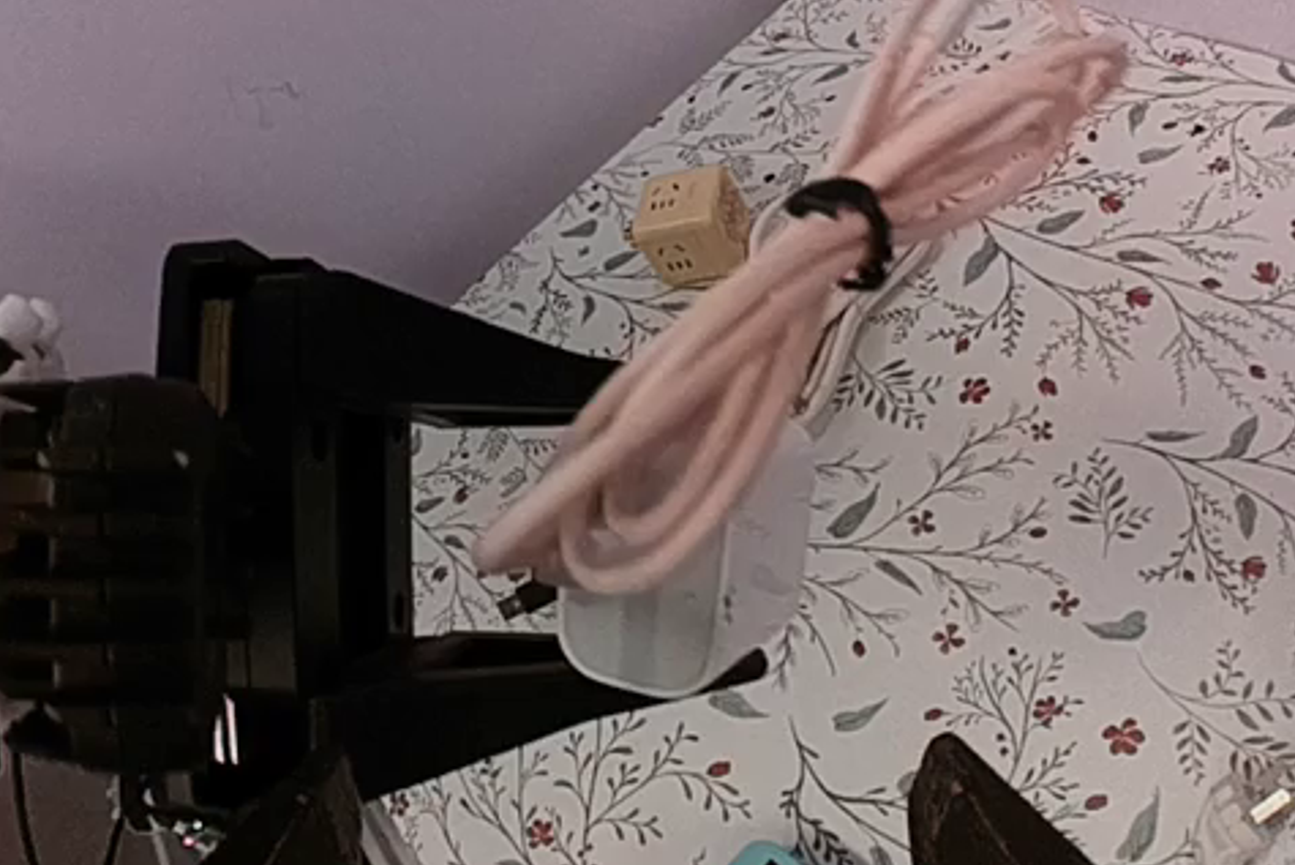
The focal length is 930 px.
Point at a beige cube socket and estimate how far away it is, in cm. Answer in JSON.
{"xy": [693, 219], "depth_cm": 56.7}
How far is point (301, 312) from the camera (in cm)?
14.9
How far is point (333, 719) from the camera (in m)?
0.136
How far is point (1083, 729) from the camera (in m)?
0.324
